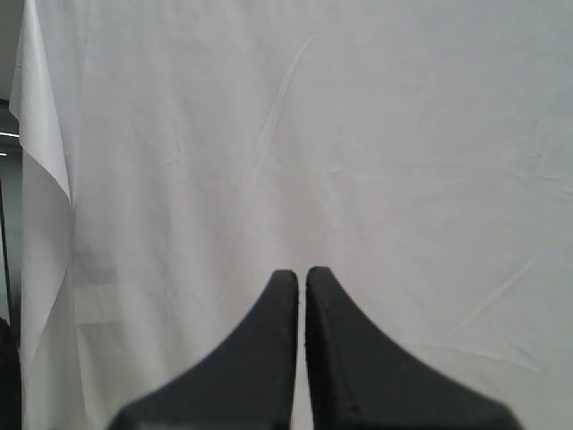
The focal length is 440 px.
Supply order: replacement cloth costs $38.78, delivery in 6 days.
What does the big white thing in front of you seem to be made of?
It seems to be made of fabric.
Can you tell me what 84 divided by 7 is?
12
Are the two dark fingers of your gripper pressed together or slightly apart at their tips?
Slightly apart
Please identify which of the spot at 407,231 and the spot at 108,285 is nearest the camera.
The spot at 407,231.
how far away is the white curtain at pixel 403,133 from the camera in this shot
69.0 centimeters.
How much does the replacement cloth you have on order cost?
The replacement cloth costs $38.78.
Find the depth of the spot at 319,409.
9.6 centimeters.
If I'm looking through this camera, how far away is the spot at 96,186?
86.2 centimeters.
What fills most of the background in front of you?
A hanging white sheet
